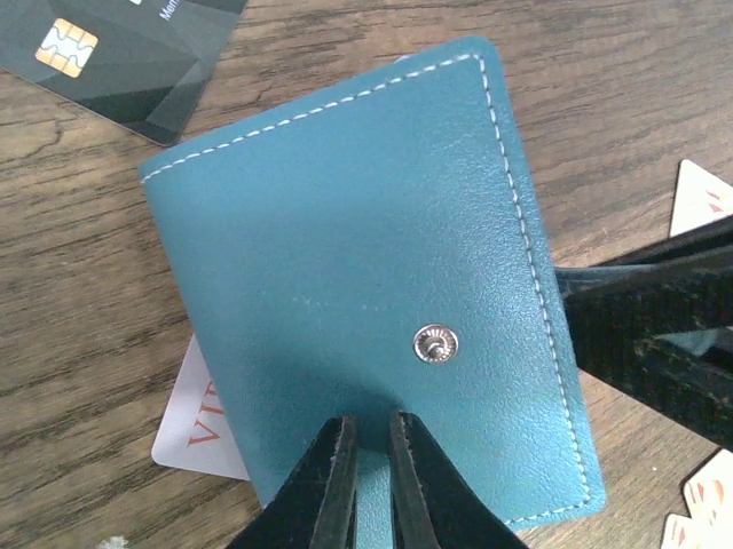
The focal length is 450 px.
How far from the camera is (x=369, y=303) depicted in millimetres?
86

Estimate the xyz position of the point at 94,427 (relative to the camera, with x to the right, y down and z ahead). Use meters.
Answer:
(-0.059, 0.032, 0.095)

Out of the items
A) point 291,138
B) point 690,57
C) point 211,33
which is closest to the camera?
point 291,138

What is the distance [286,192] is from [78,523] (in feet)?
0.268

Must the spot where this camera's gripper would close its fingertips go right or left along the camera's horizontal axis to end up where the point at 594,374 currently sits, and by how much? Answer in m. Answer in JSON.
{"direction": "right", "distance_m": 0.044}

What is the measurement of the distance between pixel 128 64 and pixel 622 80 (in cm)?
16.5

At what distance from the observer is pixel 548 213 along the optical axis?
0.148 m

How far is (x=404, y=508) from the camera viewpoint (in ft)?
0.205

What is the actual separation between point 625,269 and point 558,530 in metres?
0.100

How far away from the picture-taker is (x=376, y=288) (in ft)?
0.281

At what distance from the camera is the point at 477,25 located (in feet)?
0.463

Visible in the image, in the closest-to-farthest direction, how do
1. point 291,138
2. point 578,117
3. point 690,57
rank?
point 291,138
point 578,117
point 690,57

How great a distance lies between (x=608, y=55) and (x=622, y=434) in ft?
0.451

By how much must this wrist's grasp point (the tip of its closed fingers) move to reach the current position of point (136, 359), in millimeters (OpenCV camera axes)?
(-52, -17, 4)

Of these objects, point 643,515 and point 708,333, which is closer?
point 708,333

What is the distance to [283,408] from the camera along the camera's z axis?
92 millimetres

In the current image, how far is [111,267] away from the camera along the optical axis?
0.098 metres

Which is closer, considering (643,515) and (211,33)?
(211,33)

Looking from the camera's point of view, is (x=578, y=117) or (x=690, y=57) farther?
(x=690, y=57)

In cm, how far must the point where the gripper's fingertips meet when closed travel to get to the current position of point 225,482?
3.8

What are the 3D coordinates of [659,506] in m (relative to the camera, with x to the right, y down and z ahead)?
(0.104, 0.082, 0.160)

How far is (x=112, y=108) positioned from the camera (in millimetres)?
100

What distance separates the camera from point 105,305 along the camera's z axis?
97 millimetres

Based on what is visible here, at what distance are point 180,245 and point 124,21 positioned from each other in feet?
0.190

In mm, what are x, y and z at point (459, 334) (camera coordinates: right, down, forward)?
(17, 11, 87)

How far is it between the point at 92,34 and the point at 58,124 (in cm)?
2.2

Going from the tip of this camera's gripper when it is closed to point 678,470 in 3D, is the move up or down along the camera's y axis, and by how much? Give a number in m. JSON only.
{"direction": "down", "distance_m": 0.037}
